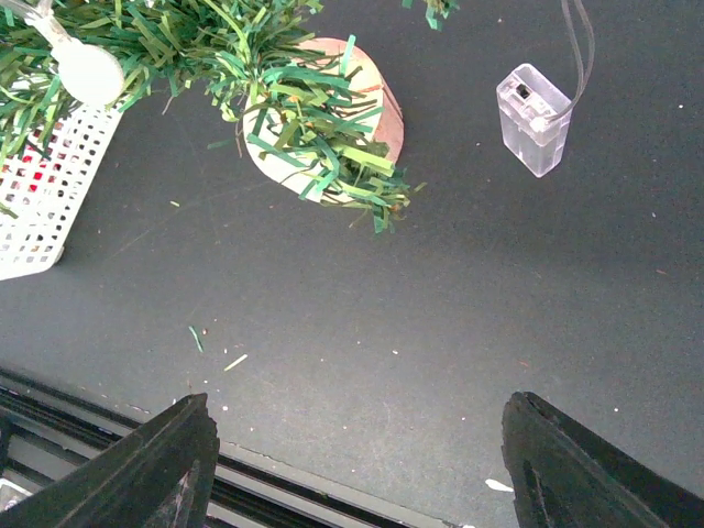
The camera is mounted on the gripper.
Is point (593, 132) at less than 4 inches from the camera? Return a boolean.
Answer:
false
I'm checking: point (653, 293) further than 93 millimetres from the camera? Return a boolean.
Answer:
true
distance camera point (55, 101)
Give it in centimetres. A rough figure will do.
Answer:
14 centimetres
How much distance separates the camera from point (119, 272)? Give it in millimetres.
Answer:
370 millimetres
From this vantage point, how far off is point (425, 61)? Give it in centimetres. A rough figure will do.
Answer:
29 centimetres
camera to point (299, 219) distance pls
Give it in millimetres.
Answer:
312 millimetres
